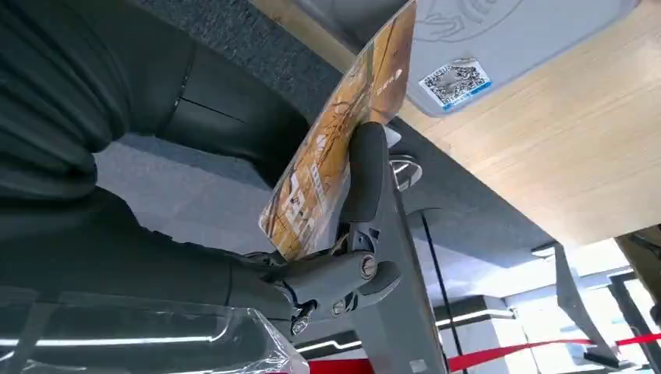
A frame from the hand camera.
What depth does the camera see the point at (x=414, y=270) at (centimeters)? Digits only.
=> 107.6
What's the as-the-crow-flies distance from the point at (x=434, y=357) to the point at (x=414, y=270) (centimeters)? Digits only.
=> 25.2
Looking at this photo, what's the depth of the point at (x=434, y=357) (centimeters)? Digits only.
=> 96.4
